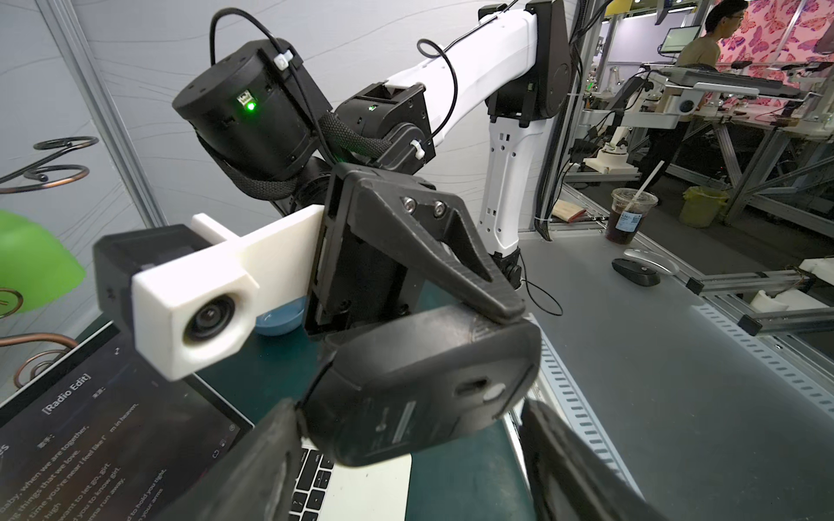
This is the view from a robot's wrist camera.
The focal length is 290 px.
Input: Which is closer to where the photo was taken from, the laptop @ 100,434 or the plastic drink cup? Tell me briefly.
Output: the laptop
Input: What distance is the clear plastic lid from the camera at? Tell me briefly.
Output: Maybe 783 mm.
